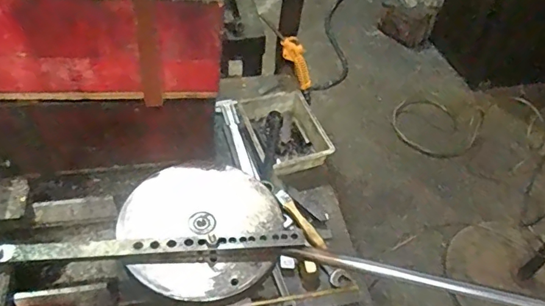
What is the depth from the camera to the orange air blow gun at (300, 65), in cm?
100.2
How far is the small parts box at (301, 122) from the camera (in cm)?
85.6
